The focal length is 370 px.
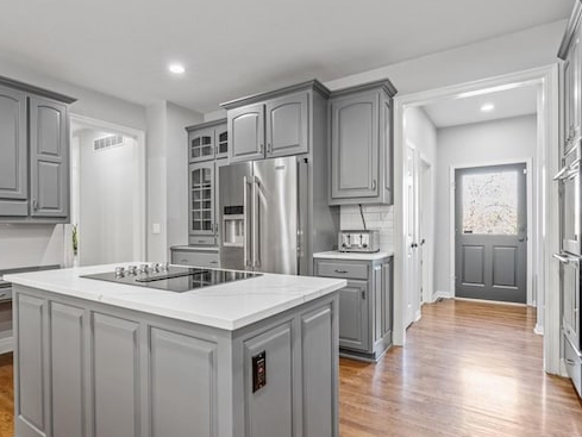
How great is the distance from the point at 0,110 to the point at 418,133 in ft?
14.4

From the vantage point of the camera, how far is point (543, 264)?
337 cm

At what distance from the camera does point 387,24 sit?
294cm

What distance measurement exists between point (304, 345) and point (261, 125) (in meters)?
2.68

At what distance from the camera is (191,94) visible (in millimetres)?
4409

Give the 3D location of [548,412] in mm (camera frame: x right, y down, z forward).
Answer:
(1627, 1234, 2371)

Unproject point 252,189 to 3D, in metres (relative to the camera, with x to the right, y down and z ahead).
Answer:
(-0.38, -0.27, 3.56)

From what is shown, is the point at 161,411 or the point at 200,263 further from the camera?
the point at 200,263

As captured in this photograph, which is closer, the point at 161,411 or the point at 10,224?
the point at 161,411

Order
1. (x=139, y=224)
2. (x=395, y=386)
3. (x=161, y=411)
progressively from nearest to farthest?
(x=161, y=411)
(x=395, y=386)
(x=139, y=224)

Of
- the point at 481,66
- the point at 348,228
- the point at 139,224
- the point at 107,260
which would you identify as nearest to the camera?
the point at 481,66

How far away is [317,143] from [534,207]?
3.62 metres

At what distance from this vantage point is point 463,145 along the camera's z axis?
5.88 m

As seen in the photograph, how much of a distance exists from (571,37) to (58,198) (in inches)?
170

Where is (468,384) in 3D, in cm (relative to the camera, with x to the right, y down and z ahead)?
(133, 125, 279)

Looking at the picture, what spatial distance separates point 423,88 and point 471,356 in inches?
98.9

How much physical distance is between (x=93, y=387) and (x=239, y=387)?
31.7 inches

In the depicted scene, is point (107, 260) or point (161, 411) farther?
point (107, 260)

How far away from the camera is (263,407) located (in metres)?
1.28

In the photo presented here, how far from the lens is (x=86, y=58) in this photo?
3.34 metres

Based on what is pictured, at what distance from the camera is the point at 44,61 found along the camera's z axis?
3353 millimetres

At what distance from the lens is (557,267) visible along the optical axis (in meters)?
3.01

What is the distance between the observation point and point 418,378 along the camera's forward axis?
2.90m
